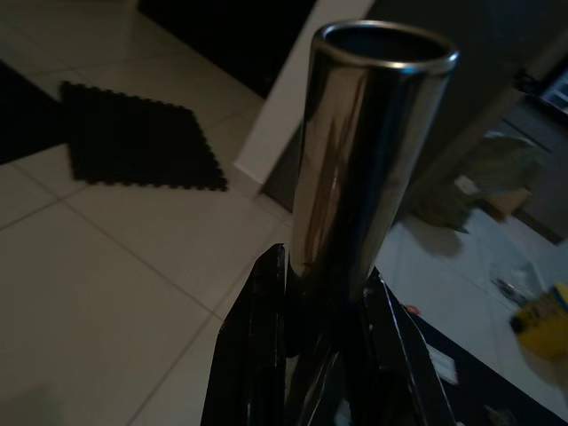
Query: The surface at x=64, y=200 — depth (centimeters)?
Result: 89.4 centimeters
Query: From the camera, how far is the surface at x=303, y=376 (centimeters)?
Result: 9.1 centimeters
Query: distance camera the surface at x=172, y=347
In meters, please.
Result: 0.796 meters
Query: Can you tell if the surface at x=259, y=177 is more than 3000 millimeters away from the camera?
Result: nope
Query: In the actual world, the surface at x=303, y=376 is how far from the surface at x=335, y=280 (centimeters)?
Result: 3.8 centimeters
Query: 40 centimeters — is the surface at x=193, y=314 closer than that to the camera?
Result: nope
